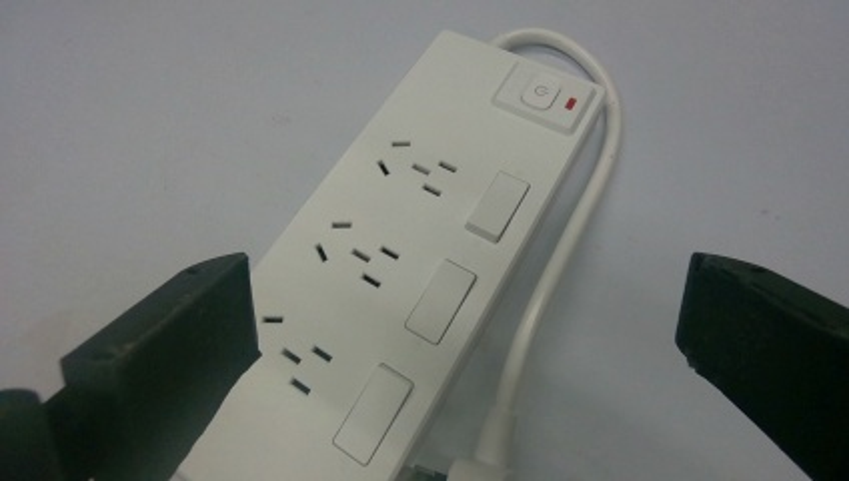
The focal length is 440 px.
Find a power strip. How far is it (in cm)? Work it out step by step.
Position in the image: (381, 273)
Endpoints: (290, 226), (480, 329)
Apparent size = √((480 − 290)² + (329 − 226)²) = 216 px
Real size ≈ 8.5 cm
Depth = focal length × real size ÷ apparent size = 440 × 8.5 ÷ 216 = 17.3 cm
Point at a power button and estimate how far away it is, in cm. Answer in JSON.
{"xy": [541, 93], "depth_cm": 18.7}
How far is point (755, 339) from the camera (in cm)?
7.3
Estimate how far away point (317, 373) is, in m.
0.149
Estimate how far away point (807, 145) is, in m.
0.197
